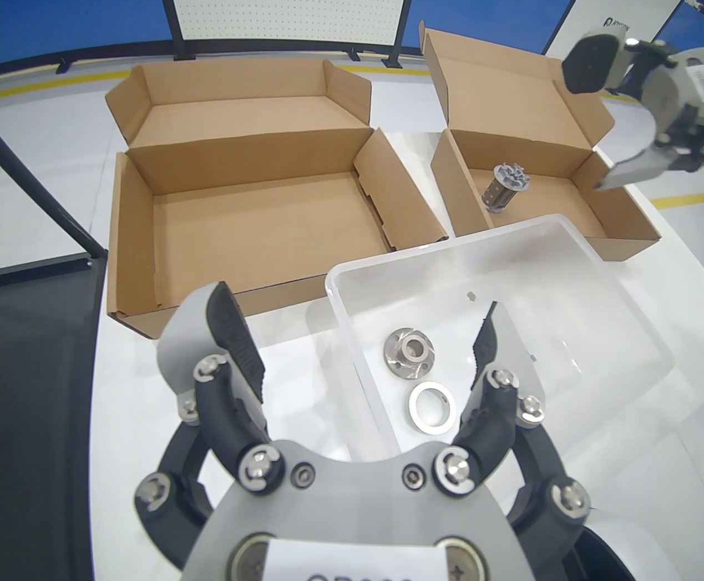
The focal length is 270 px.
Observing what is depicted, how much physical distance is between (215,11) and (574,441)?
217.7 cm

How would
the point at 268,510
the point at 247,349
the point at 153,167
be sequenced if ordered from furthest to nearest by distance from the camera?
1. the point at 153,167
2. the point at 247,349
3. the point at 268,510

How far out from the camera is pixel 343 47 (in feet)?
5.249

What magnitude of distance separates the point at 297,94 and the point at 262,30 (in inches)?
60.41

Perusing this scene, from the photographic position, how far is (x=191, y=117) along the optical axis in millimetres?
382

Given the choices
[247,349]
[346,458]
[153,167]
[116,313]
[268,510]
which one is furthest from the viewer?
[153,167]

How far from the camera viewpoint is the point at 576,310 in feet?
1.043

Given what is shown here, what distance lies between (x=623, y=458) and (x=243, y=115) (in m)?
0.682

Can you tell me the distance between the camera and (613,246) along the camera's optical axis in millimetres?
370

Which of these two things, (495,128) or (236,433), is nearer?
(236,433)

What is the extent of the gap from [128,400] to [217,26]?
199.5cm

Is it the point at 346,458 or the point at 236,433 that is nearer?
the point at 236,433

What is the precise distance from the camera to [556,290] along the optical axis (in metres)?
0.338

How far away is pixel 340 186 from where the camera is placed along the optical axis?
41.2 centimetres

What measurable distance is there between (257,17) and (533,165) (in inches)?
70.01

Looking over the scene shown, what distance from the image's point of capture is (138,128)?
13.43 inches

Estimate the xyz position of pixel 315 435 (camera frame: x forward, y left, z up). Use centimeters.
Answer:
(25.3, 3.5, -14.1)

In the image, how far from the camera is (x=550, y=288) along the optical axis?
1.133ft

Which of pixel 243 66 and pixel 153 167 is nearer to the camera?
pixel 153 167

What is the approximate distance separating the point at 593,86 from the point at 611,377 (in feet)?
0.971

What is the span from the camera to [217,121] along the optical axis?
1.247 ft

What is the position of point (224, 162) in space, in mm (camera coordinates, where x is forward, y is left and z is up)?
(344, 170, 171)

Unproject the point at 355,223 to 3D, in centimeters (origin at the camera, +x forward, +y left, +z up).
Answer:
(38.2, -0.6, 9.6)
